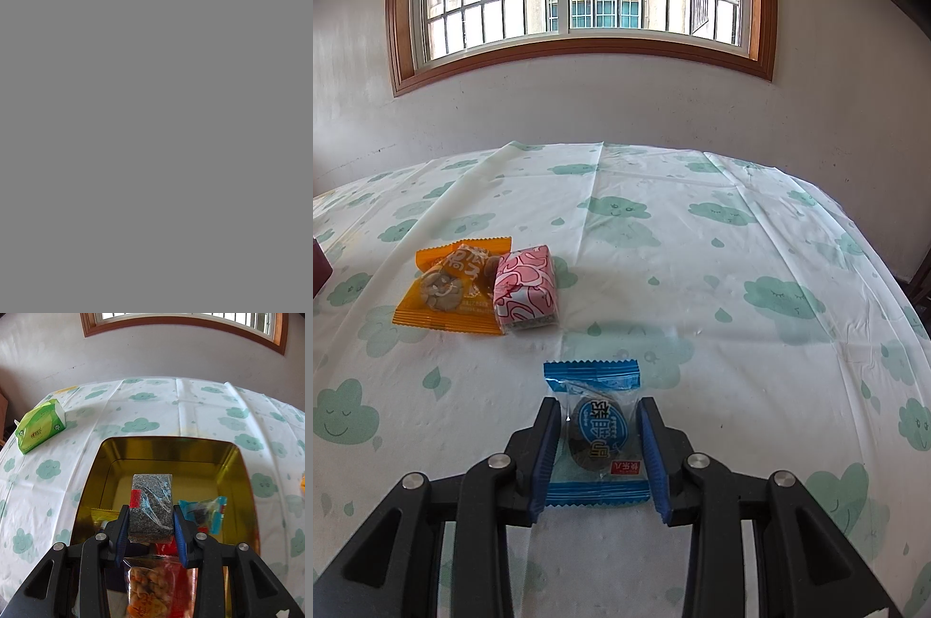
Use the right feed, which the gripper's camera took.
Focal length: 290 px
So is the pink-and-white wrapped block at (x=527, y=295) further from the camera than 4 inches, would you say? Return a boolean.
True
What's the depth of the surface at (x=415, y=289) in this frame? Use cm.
Close to 13.9 centimeters.
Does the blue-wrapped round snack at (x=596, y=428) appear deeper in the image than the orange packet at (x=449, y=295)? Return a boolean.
False
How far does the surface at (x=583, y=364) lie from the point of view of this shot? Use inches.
Roughly 4.9 inches.
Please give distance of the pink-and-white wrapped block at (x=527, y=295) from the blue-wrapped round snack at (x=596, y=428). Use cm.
Close to 7.7 centimeters.
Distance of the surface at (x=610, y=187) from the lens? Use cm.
Estimated at 29.9 centimeters.
